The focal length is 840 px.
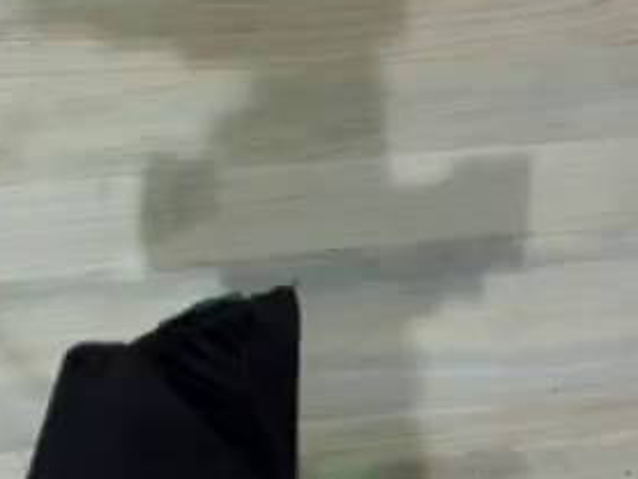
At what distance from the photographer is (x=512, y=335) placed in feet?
1.481

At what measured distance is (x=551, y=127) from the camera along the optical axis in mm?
431

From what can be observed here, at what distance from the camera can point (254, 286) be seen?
0.428 meters

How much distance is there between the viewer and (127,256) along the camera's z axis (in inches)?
16.44

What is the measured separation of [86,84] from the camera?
1.309 ft

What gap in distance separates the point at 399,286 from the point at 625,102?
149mm

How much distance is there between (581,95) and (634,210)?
6.8cm

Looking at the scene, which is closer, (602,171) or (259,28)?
(259,28)

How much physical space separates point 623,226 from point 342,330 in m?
0.158

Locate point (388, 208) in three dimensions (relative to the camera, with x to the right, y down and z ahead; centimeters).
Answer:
(3.5, -1.6, 42.9)

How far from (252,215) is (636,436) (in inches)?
9.84

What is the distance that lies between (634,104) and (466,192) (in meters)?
0.097

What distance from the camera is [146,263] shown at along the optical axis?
0.419 meters

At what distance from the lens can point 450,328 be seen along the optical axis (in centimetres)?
44.6

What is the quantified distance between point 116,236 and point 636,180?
0.270 metres

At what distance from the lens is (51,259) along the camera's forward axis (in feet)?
1.355

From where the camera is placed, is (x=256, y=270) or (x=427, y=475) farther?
(x=427, y=475)

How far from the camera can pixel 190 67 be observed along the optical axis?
0.404 m

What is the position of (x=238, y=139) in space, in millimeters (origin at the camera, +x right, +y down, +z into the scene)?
(-40, -49, 413)

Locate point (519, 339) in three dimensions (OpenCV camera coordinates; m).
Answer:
(0.107, 0.054, 0.452)

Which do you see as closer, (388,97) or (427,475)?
(388,97)
